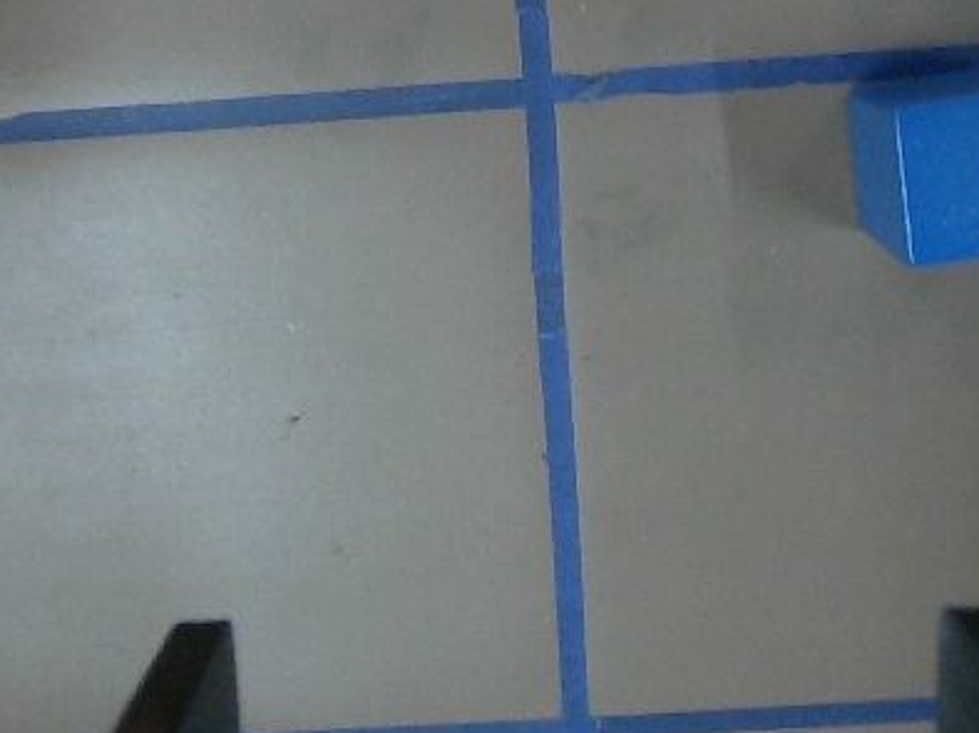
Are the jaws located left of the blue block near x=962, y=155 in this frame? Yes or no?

yes

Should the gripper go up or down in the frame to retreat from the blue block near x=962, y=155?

down

